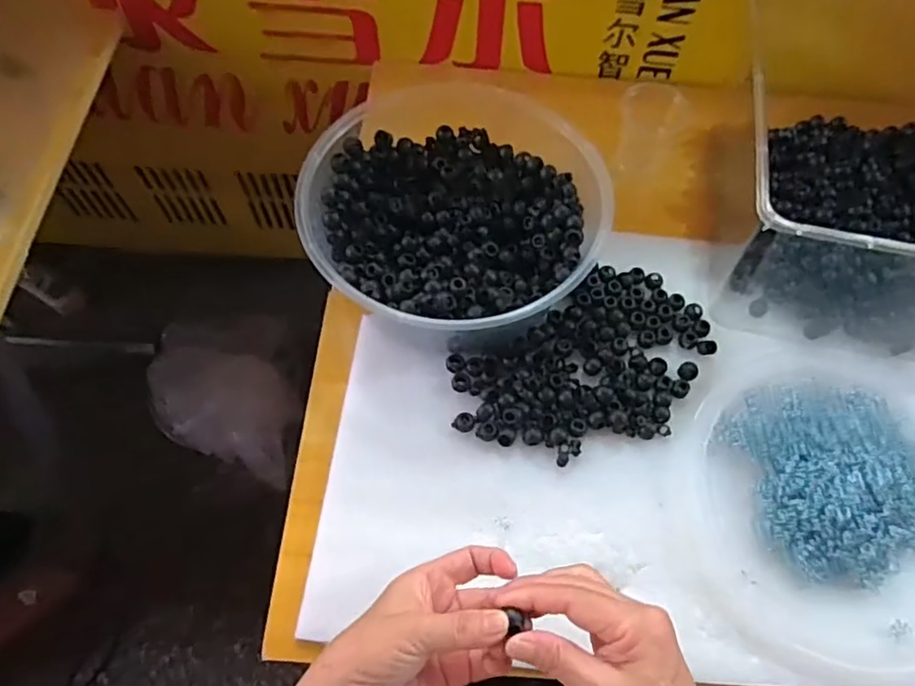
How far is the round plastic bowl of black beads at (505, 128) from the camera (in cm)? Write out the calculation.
Opposite edges: (293, 213), (615, 213)
Real size ≈ 28.3 cm
Apparent size = 615 − 293 = 322 px
Focal length ≈ 610 px
Distance from the camera = focal length × real size ÷ apparent size = 610 × 28.3 ÷ 322 = 53.6 cm
